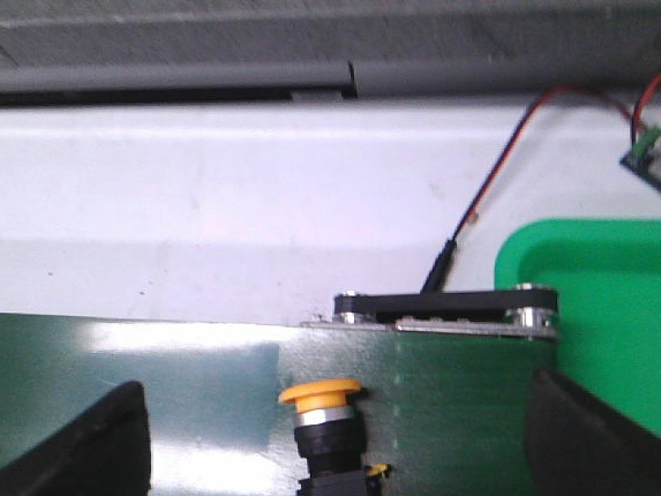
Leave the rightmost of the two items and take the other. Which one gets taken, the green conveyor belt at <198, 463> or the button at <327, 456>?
The green conveyor belt.
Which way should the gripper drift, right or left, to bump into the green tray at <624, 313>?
Right.
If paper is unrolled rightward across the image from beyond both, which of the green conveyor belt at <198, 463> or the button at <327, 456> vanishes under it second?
The button.
